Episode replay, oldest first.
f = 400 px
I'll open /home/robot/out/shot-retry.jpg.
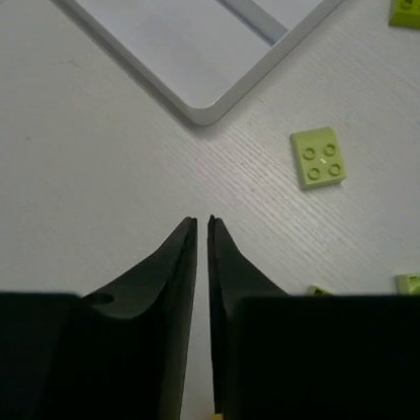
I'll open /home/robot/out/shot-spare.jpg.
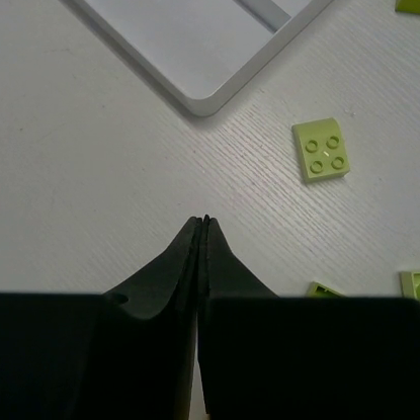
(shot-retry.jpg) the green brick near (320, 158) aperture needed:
0.035 meters
